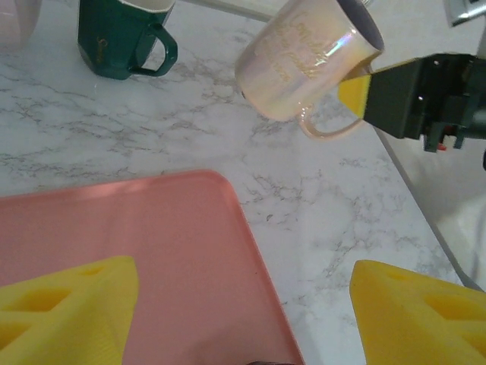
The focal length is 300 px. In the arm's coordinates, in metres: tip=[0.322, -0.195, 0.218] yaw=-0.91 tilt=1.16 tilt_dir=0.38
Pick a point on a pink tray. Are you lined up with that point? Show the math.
Pink tray: at (209, 309)
Spot straight below the gripper: (111, 329)
Error right in the image ≈ 0.088 m
Error up in the image ≈ 0.024 m
Image right, in the arm's axes = (cos(yaw), sin(yaw)) = (cos(-0.91), sin(-0.91)) = (0.614, -0.790)
Image up, in the arm's axes = (-sin(yaw), cos(yaw)) = (0.790, 0.614)
Move = error right * image right + error up * image up = 0.088 * (0.614, -0.790) + 0.024 * (0.790, 0.614) = (0.073, -0.055) m
Goal = tip + move = (0.322, -0.195) + (0.073, -0.055) = (0.395, -0.250) m
Length of the move = sqrt(0.073^2 + (-0.055)^2) = 0.091 m
Lined up (within 0.02 m)? 0.091 >= 0.02, so no
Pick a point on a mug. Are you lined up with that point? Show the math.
Mug: at (118, 30)
Spot straight below the gripper: (111, 329)
Error right in the image ≈ -0.069 m, ignoring height (the point only appears right of the landing spot because of the viewpoint)
Error up in the image ≈ 0.246 m
Image right, in the arm's axes = (cos(yaw), sin(yaw)) = (cos(-0.91), sin(-0.91)) = (0.614, -0.790)
Image up, in the arm's axes = (-sin(yaw), cos(yaw)) = (0.790, 0.614)
Move = error right * image right + error up * image up = -0.069 * (0.614, -0.790) + 0.246 * (0.790, 0.614) = (0.152, 0.206) m
Goal = tip + move = (0.322, -0.195) + (0.152, 0.206) = (0.474, 0.011) m
Length of the move = sqrt(0.152^2 + 0.206^2) = 0.256 m
Lined up (within 0.02 m)? 0.256 >= 0.02, so no
